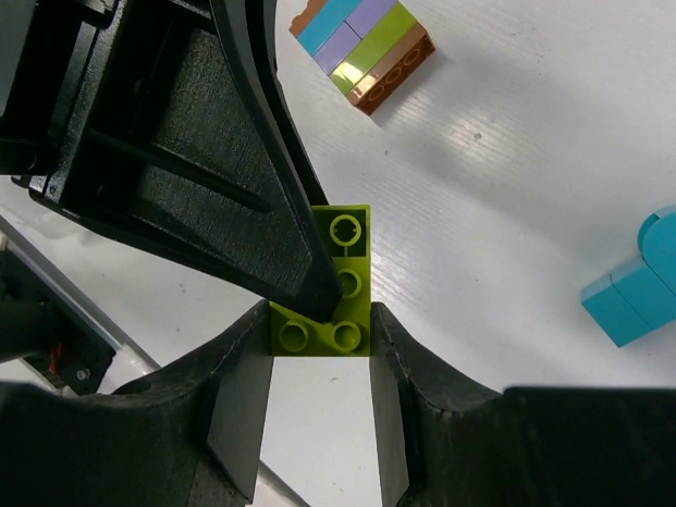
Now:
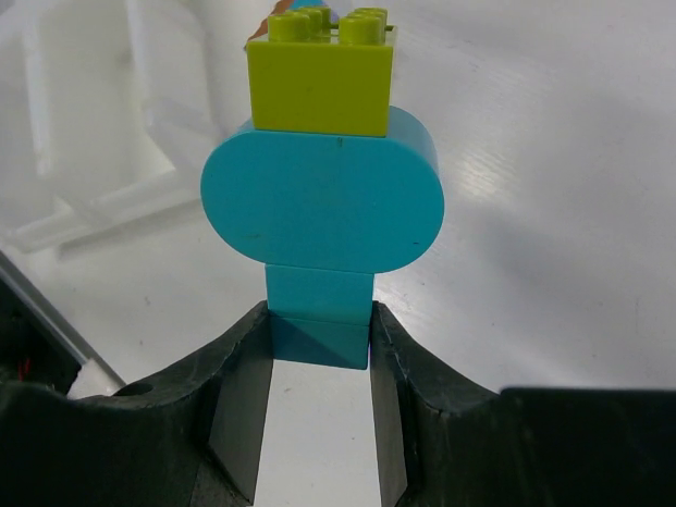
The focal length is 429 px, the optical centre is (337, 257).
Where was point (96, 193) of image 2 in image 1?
hidden
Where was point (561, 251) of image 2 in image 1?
[622, 253]
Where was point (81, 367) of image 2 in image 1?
[115, 352]
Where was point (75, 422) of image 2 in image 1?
on the gripper
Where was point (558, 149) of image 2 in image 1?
[627, 149]
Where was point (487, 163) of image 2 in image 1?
[549, 161]
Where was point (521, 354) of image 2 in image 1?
[576, 351]
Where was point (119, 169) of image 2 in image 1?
hidden
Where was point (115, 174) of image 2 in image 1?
hidden
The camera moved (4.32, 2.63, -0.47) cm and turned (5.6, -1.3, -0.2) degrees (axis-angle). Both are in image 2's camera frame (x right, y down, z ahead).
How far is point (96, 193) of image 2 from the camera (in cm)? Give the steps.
In image 1: hidden, so can't triangulate
Estimated depth ≈ 36.3 cm
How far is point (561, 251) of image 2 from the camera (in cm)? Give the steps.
In image 1: (622, 253)
Lens distortion: small
Corrected for the turn = (622, 253) rotated by (-5.6, 1.3, 0.2) degrees = (637, 296)
Disparity in x = 637 - 561 = 76 px
Pixels from centre = 637 - 337 = 300 px
Depth = (focal length * move right - pixels from centre * move ahead) / disparity = (429 * 4.32 - 300 * (-0.47)) / 76 = (1853.28 - (-141)) / 76 = 1994.28 / 76 = 26.2 cm
